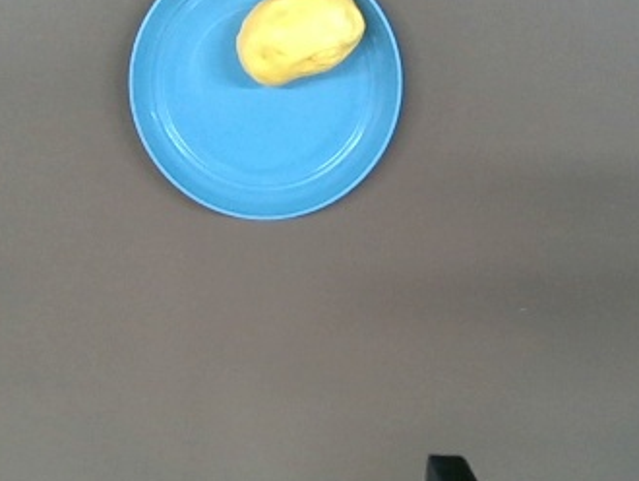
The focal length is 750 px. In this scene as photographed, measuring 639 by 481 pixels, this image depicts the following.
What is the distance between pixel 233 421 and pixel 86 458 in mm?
134

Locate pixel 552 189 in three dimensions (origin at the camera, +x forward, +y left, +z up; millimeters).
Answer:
(591, -179, 40)

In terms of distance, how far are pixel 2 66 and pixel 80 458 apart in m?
0.337

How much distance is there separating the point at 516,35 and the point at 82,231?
0.363 metres

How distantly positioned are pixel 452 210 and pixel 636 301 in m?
0.170

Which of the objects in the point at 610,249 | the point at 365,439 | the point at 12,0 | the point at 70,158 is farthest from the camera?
the point at 365,439

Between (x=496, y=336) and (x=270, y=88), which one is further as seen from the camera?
(x=496, y=336)

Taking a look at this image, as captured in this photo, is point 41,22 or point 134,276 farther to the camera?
point 134,276

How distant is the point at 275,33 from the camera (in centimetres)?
49.9

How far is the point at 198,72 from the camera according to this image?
1.787 feet

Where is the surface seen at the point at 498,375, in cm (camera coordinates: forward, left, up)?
(63.7, -14.6, -11.0)

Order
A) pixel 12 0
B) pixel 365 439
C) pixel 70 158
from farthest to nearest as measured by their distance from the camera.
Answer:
pixel 365 439 > pixel 70 158 > pixel 12 0

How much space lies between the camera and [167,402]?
632 mm

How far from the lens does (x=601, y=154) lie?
0.585 m

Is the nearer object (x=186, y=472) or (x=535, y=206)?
(x=535, y=206)

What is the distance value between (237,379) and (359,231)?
161 millimetres

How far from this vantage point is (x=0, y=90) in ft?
1.791

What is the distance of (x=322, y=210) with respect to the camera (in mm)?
587

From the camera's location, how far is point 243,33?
51.2cm

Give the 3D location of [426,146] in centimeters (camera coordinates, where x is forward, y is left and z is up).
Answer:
(57.6, -8.1, 7.2)

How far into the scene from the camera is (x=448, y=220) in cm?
59.4

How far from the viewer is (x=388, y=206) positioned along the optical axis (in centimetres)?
58.9

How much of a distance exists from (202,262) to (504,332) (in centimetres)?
25.1
